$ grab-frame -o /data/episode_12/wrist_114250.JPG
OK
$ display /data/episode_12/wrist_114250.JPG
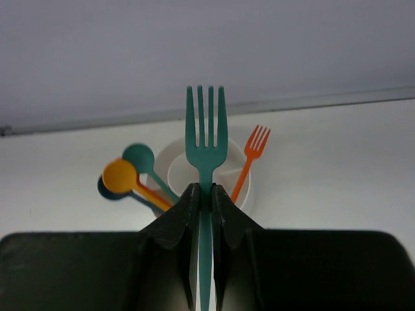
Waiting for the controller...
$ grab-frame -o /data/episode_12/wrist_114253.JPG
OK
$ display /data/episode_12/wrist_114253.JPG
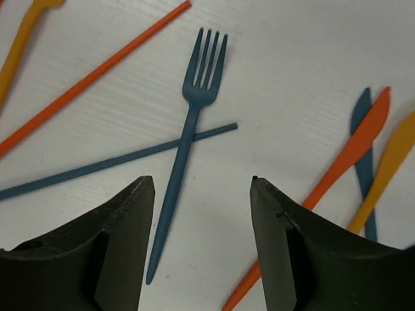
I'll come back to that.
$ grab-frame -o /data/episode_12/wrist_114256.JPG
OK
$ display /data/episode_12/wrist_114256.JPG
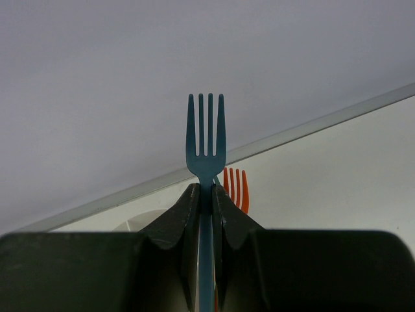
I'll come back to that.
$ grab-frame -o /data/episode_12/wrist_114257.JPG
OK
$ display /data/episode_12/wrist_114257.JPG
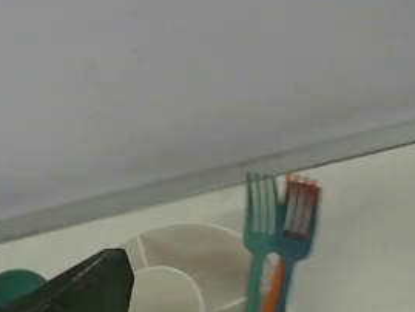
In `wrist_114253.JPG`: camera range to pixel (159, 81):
21.3 cm
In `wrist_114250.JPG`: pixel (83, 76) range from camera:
47.2 cm
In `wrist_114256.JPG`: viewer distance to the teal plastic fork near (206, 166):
14.7 cm
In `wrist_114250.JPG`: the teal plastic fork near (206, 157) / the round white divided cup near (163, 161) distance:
25.1 cm
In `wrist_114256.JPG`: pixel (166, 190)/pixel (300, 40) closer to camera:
pixel (300, 40)
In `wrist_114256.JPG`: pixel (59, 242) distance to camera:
3.4 cm
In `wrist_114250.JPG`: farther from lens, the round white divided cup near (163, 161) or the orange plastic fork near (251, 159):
the round white divided cup
